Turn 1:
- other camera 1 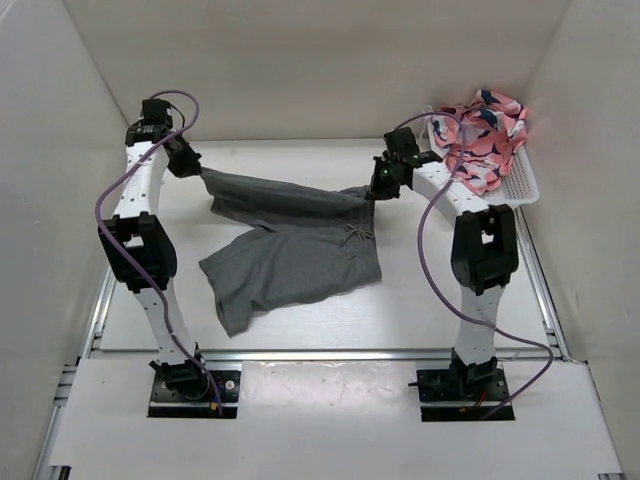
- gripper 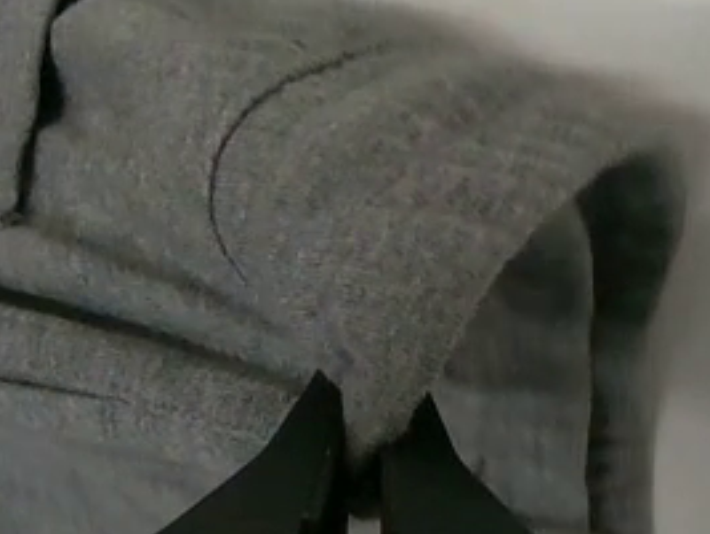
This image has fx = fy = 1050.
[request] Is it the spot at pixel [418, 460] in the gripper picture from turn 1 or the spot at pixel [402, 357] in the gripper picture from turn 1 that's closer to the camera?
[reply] The spot at pixel [418, 460] in the gripper picture from turn 1.
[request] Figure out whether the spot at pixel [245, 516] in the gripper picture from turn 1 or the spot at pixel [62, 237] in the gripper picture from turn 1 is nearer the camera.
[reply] The spot at pixel [245, 516] in the gripper picture from turn 1.
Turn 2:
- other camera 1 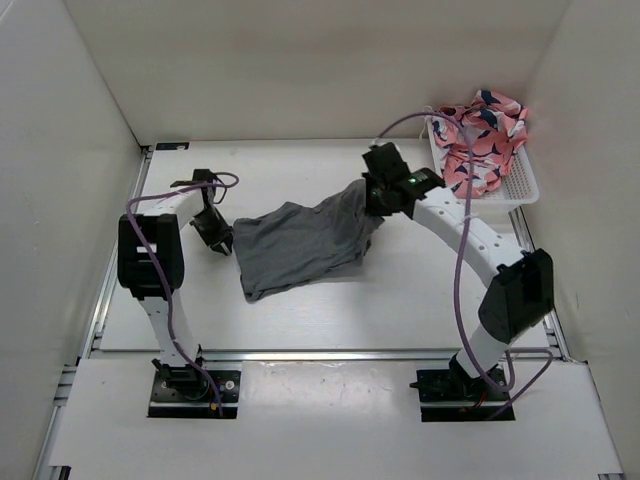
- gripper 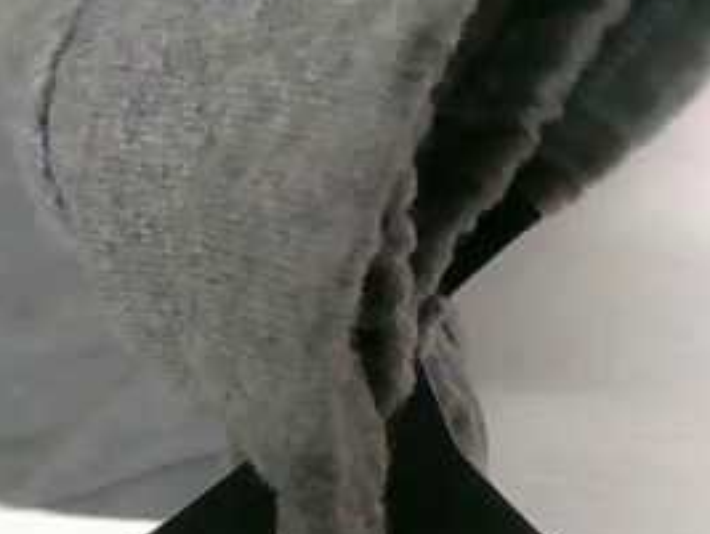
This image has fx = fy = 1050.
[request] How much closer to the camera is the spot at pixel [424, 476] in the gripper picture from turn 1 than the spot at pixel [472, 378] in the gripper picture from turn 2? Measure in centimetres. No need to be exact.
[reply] 22 centimeters.
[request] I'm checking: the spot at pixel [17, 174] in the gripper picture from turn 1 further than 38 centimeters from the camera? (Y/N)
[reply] N.
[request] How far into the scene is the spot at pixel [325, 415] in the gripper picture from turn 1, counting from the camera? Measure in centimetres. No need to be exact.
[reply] 12 centimeters.
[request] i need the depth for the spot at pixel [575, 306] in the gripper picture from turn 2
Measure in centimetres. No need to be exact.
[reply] 31 centimeters.
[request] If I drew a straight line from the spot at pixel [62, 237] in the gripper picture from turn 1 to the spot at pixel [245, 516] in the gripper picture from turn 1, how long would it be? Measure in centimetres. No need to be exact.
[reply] 15 centimeters.
